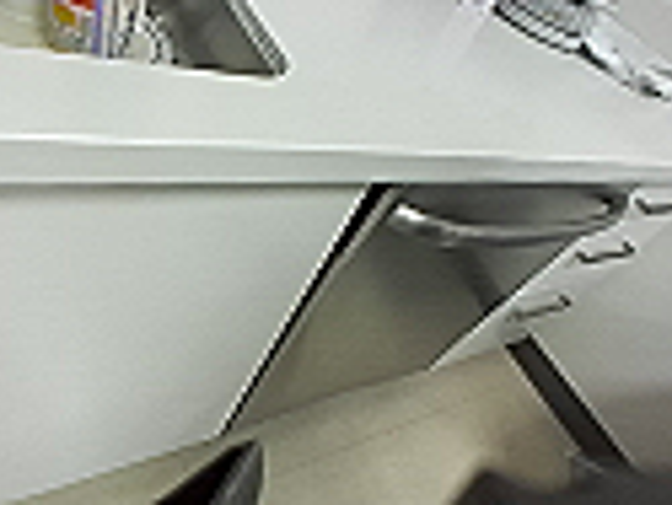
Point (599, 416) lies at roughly 5.0 feet from the camera.
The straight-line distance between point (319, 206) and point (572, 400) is 4.5 feet.
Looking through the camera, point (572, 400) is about 5.1 feet away.
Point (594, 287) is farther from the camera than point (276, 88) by 3.2 feet.
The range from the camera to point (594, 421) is 5.0 feet.
